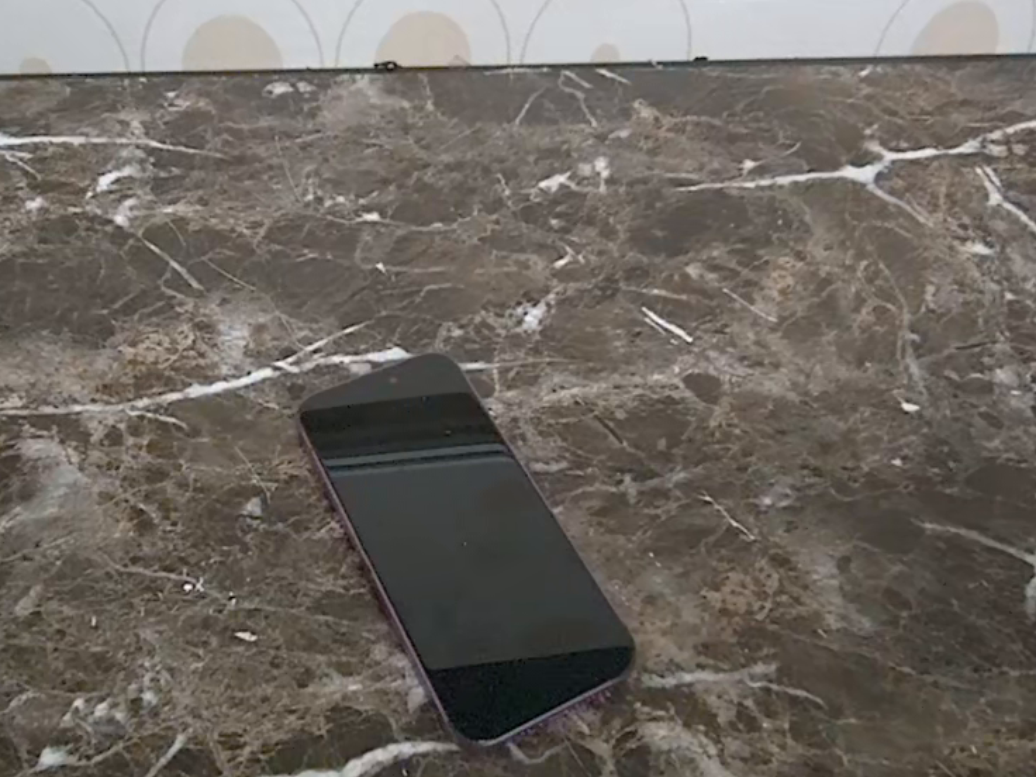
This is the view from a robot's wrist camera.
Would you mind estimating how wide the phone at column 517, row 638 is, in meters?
Maybe 0.069 meters.
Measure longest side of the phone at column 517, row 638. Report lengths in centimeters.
It's about 14.4 centimeters long.
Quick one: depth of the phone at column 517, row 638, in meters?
Depth: 0.318 meters.
